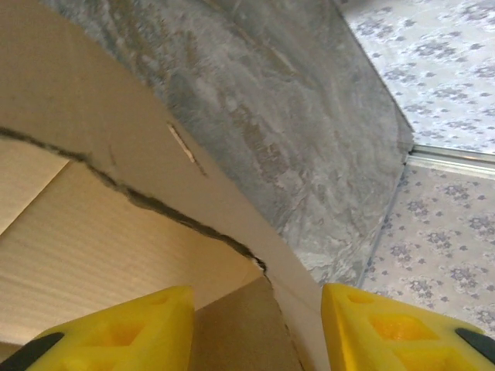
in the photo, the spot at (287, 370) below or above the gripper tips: Below.
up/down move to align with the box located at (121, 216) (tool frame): Down by 6 cm.
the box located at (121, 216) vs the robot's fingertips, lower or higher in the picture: Higher.
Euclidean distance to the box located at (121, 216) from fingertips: 19 cm.
